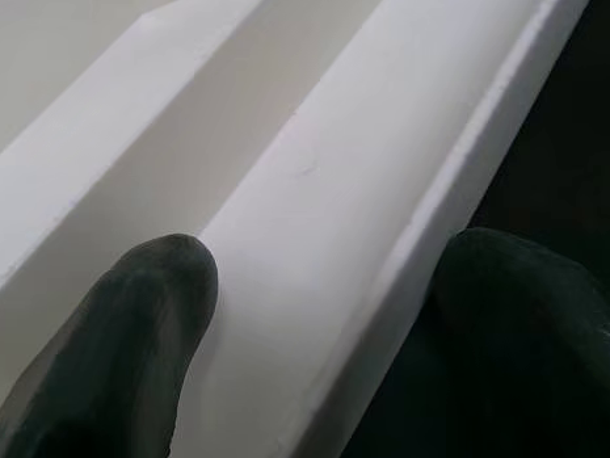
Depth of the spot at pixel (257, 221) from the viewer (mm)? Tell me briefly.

Maybe 125 mm.

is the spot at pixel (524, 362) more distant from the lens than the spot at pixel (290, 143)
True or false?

False.

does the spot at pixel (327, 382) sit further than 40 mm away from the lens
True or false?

True.

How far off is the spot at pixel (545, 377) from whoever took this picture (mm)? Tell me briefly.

Approximately 66 mm.

